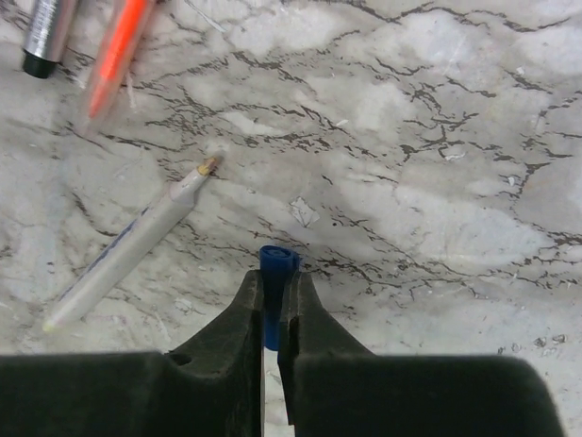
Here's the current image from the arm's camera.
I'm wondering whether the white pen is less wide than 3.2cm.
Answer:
yes
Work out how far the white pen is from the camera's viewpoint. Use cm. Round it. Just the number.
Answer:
15
